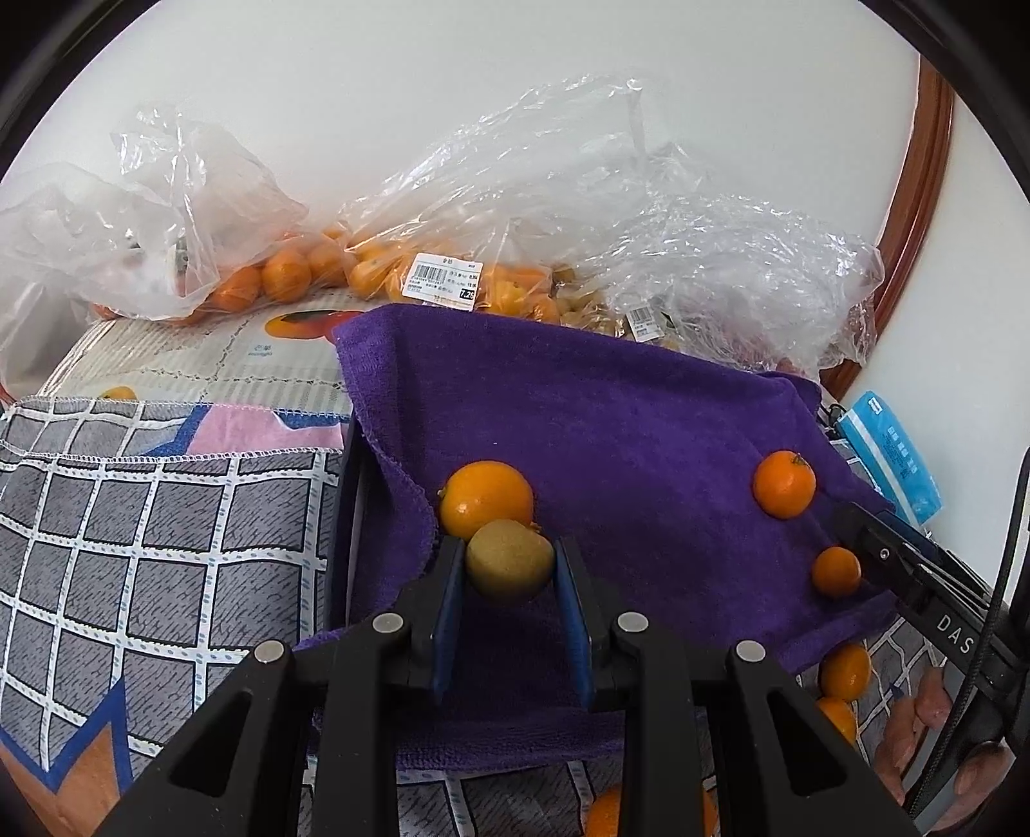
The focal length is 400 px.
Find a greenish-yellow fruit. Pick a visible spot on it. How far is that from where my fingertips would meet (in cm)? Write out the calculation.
Where the fingertips would meet: pixel (507, 550), depth: about 13.1 cm
Greenish-yellow fruit: pixel (509, 562), depth: about 10.5 cm
Ahead = object depth - fingertip depth = 10.5 - 13.1 = -2.6 cm
Right of the fingertips: about 0.1 cm
Down from the fingertips: about -0.4 cm
Total distance = sqrt(ahead^2 + right^2 + down^2) = sqrt((-2.6)^2 + 0.1^2 + (-0.4)^2) = 2.6 cm
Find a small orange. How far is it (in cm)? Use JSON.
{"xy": [785, 481], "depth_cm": 19.2}
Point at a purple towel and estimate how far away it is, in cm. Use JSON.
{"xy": [638, 449], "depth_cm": 21.7}
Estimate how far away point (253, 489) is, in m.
0.139
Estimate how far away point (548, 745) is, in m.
0.079
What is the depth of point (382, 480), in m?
0.139
